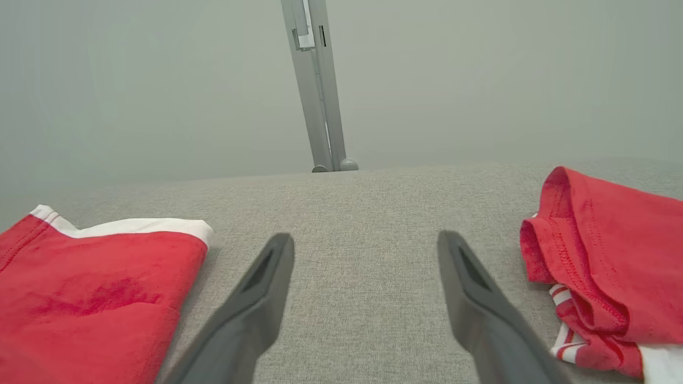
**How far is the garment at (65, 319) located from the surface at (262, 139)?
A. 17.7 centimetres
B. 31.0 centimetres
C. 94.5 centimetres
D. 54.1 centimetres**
D

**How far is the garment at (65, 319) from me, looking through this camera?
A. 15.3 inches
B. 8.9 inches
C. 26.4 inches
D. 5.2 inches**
B

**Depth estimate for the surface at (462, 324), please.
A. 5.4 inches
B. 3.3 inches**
B

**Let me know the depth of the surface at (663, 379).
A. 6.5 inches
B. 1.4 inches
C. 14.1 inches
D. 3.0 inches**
A

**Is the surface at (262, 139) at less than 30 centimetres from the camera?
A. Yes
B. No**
B

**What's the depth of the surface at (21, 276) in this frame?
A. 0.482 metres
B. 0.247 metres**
B

